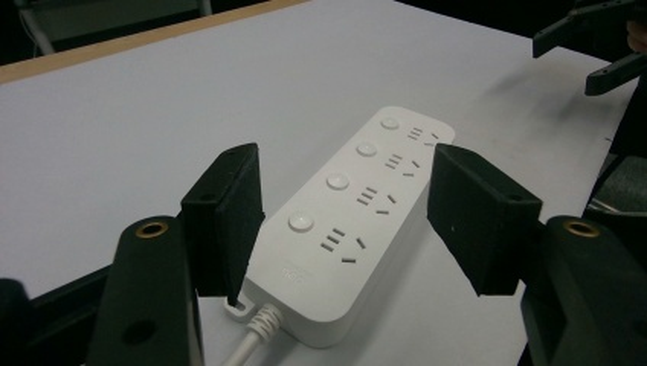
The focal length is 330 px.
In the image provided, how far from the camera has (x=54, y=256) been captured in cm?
20.6

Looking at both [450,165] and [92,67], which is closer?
[450,165]

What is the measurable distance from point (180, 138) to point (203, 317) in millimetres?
177

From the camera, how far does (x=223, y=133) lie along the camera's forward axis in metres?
0.310

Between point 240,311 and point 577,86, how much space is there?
18.97 inches

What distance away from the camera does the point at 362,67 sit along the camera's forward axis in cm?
42.8

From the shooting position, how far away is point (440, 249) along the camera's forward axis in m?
0.224

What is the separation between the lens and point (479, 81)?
41.6 cm

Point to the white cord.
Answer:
(255, 336)

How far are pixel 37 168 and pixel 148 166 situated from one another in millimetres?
86

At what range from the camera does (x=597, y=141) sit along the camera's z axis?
1.082ft

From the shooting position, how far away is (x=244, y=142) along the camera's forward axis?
0.301 m

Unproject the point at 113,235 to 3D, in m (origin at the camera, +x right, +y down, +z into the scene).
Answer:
(-0.140, 0.035, 0.220)

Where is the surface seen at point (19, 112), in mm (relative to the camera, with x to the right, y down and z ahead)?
(-296, -69, 320)

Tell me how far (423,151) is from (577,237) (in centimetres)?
18.8

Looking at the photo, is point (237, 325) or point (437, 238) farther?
point (437, 238)

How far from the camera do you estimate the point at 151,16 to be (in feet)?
5.553

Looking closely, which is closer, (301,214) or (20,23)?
(301,214)
